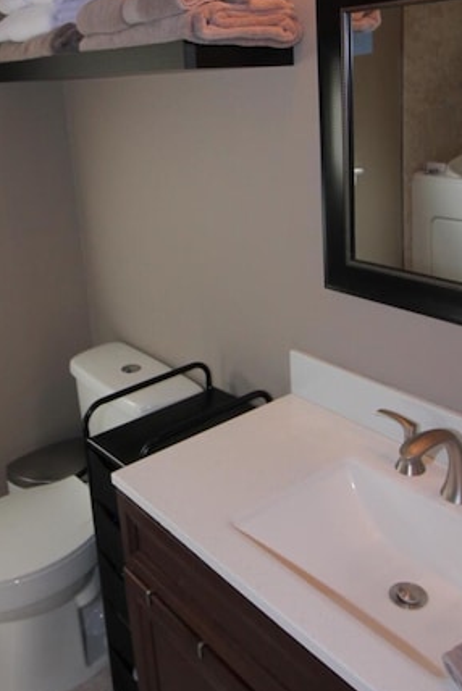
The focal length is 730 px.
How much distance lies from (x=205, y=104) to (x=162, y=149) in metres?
0.24

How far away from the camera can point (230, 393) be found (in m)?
1.89

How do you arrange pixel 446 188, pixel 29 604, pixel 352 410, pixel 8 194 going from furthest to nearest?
pixel 8 194 > pixel 29 604 > pixel 352 410 > pixel 446 188

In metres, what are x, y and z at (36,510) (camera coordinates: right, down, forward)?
(-0.54, 0.45, 2.06)

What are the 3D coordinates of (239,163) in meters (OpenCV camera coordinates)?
(0.02, -0.42, 1.63)

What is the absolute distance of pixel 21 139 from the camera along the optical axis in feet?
7.25

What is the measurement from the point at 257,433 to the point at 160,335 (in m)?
0.72

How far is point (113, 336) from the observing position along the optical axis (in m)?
2.43

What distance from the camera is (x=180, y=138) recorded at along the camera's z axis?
179 centimetres

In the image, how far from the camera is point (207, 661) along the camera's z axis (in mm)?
1259

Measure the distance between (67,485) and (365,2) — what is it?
156 centimetres

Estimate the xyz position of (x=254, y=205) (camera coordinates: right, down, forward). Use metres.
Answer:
(0.05, -0.32, 1.63)

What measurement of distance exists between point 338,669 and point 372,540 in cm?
37

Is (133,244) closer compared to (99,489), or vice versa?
(99,489)

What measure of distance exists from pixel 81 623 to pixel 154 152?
4.28 ft

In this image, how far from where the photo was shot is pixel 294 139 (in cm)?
147

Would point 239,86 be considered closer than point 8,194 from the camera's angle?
Yes

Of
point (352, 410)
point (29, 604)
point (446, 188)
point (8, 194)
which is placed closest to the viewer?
point (446, 188)

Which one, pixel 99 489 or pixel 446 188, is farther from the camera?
pixel 99 489

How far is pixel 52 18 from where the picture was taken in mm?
1755

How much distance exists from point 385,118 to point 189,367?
2.81 feet

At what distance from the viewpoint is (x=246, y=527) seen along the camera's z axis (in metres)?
1.24

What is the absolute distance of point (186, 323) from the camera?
2.00 meters
